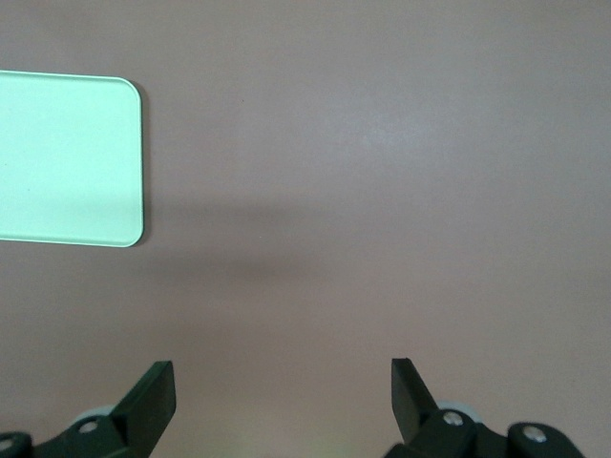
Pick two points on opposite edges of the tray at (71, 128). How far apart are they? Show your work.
True size ≈ 26.5 cm
Edges: (71, 75), (71, 242)
Size in pixels = 242 − 75 = 167 px
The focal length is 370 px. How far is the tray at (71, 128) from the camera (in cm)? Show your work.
Distance = focal length × true size / size in pixels = 370 × 26.5 / 167 = 58.7 cm
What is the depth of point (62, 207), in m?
0.602
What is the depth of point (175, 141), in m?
0.580
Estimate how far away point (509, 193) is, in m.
0.581
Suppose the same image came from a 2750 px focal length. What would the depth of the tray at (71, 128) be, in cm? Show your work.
Distance = focal length × true size / size in pixels = 2750 × 26.5 / 167 = 436.4 cm
